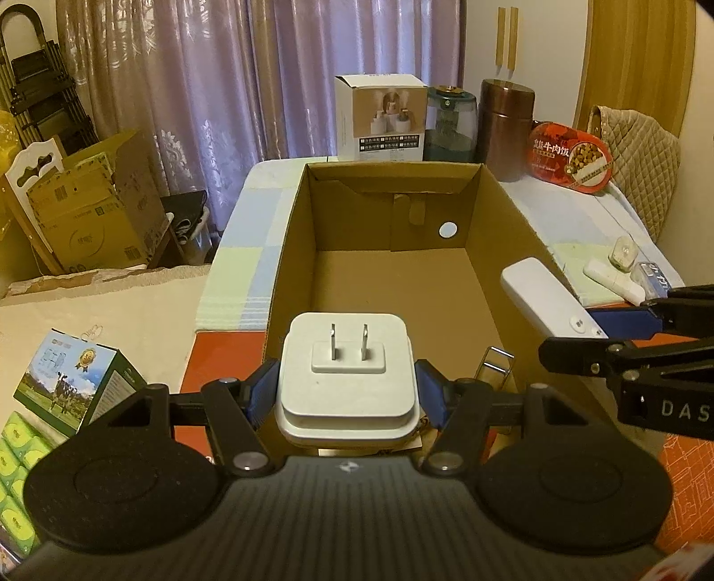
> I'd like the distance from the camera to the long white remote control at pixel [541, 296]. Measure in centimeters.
Relative to the camera, the long white remote control at pixel [541, 296] sits at a depth of 16.2 cm.
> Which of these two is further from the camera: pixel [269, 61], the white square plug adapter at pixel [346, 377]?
Of pixel [269, 61] and the white square plug adapter at pixel [346, 377], the one sitting further away is pixel [269, 61].
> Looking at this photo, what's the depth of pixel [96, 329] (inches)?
In camera coordinates, pixel [96, 329] has a depth of 27.1 in.
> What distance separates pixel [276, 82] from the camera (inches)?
The range from the camera to pixel [276, 82] is 45.8 in.
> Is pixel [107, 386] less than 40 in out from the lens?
Yes
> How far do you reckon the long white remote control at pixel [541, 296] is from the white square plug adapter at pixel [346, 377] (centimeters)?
Measured point to point, the long white remote control at pixel [541, 296] and the white square plug adapter at pixel [346, 377] are 11.8 cm apart.
